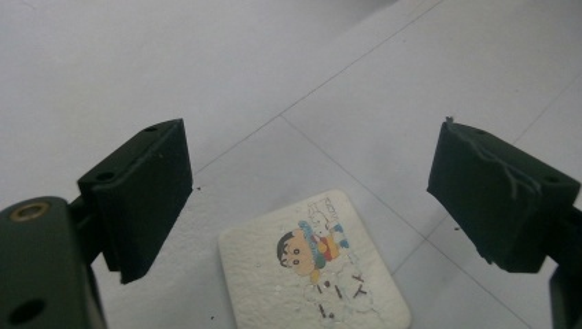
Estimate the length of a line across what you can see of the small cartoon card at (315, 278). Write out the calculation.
Real size ≈ 5.8 cm
Opposite edges: (233, 310), (378, 255)
Apparent size = sqrt((378 - 233)^2 + (310 - 255)^2) = 155 px
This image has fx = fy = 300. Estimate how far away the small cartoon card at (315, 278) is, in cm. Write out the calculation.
Distance from the camera = focal length * real size / apparent size = 300 * 5.8 / 155 = 11.2 cm
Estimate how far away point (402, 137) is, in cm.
14.8
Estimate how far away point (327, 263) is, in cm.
11.5
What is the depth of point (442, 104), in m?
0.157
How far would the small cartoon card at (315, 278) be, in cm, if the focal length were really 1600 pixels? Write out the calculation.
Distance from the camera = focal length * real size / apparent size = 1600 * 5.8 / 155 = 59.9 cm
